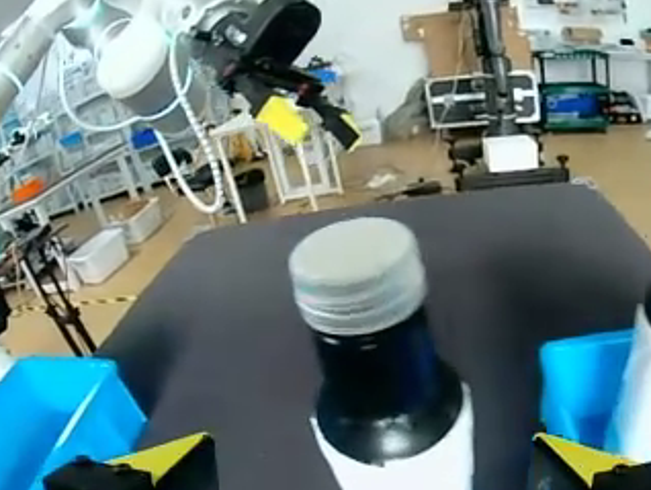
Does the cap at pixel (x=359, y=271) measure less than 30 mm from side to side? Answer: no
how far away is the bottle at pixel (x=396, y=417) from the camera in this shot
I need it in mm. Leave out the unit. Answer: 147
